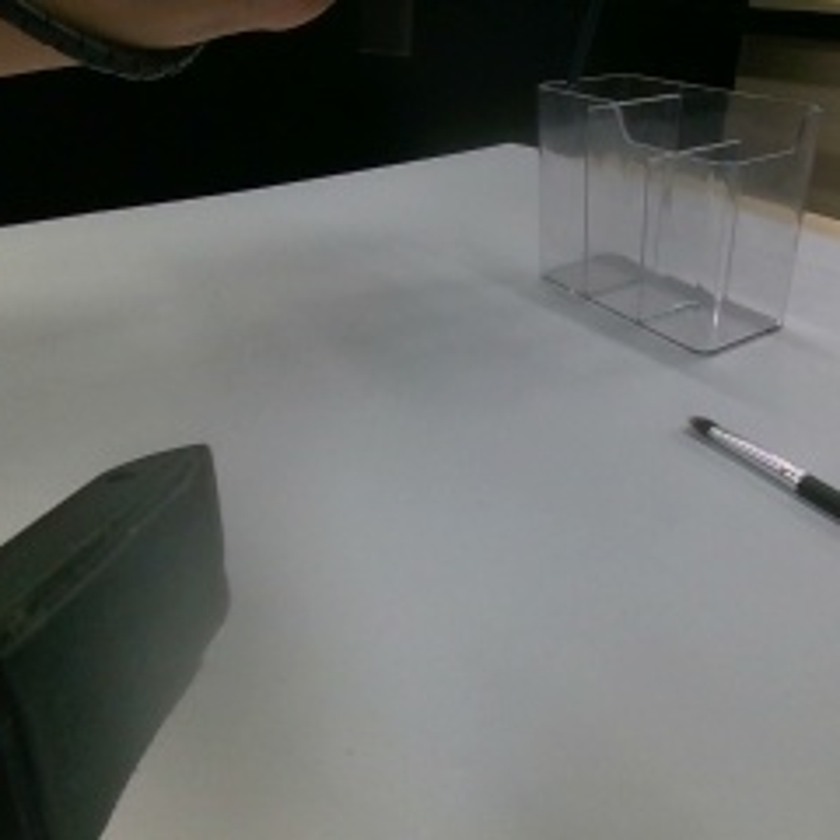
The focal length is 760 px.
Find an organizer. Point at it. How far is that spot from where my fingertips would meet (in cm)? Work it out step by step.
Where the fingertips would meet: at (584, 462), depth ≈ 11.2 cm
Organizer: at (677, 162), depth ≈ 31.2 cm
Forward = object depth - fingertip depth = 31.2 - 11.2 = 20.0 cm
Right of the fingertips ≈ 5.4 cm
Down from the fingertips ≈ -11.1 cm
Straight-line distance = √(forward² + right² + down²) = √(20.0² + 5.4² + (-11.1)²) = 23.5 cm
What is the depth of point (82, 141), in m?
0.799
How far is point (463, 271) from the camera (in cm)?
43.9
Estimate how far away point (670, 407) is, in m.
0.305
